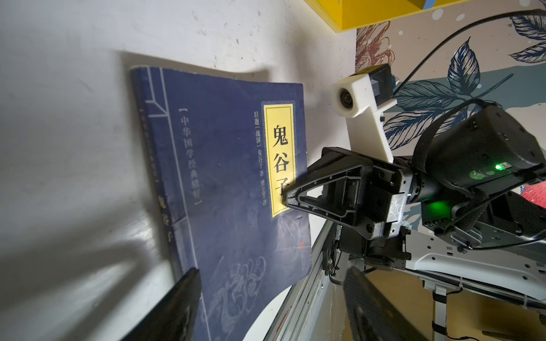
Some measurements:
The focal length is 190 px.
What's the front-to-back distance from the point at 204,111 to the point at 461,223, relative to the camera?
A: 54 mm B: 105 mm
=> B: 105 mm
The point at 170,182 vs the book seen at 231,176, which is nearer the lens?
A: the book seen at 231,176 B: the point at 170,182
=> B: the point at 170,182
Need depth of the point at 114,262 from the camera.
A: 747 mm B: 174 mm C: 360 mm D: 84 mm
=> D: 84 mm
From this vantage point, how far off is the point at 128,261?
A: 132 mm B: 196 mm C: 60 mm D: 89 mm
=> D: 89 mm
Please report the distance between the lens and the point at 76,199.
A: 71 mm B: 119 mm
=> A: 71 mm
